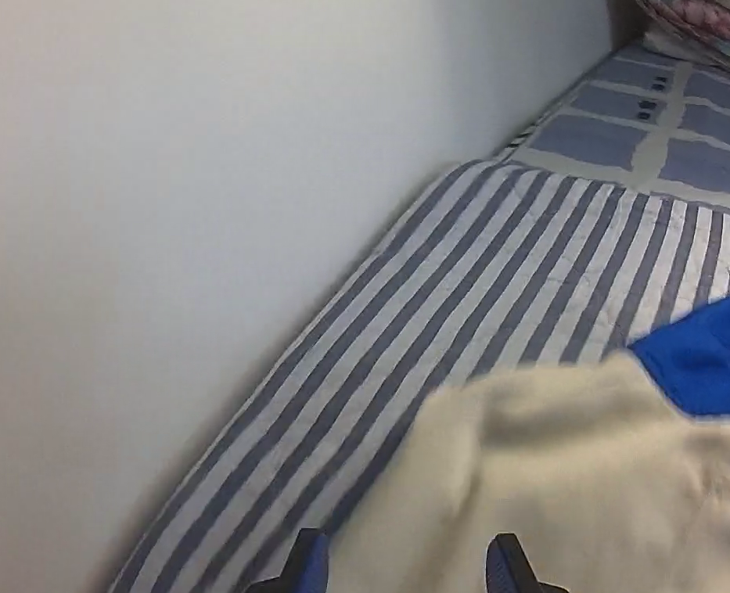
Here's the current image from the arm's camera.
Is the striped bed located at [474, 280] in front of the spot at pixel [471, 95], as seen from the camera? Yes.
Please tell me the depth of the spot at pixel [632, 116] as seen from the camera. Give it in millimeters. Around 494 mm.
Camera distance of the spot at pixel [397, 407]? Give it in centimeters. Around 26 cm.
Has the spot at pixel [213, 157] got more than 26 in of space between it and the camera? No.
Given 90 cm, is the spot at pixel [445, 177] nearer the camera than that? Yes.
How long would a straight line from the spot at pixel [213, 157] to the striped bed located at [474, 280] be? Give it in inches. Around 7 in.
